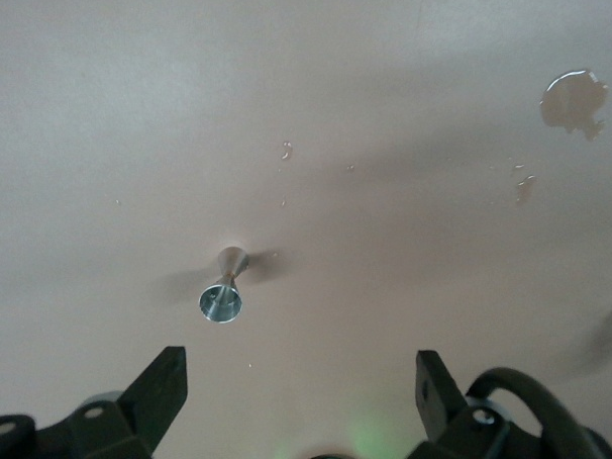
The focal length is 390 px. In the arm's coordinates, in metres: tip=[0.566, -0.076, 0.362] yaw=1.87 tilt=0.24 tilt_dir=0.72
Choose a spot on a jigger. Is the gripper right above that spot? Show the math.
Jigger: at (224, 288)
Going straight down, the gripper lands at: (289, 183)
Gap right in the image: about -0.082 m
Gap up in the image: about -0.102 m
Image right, in the arm's axes = (cos(yaw), sin(yaw)) = (cos(1.87), sin(1.87)) = (-0.295, 0.956)
Image up, in the arm's axes = (-sin(yaw), cos(yaw)) = (-0.956, -0.295)
Move = gap right * image right + gap up * image up = -0.082 * (-0.295, 0.956) + (-0.102) * (-0.956, -0.295) = (0.122, -0.048) m
Target = tip + move = (0.566, -0.076) + (0.122, -0.048) = (0.688, -0.124) m
Distance to move = sqrt(0.122^2 + (-0.048)^2) = 0.131 m
Lined up (within 0.02 m)? 0.131 >= 0.02, so no
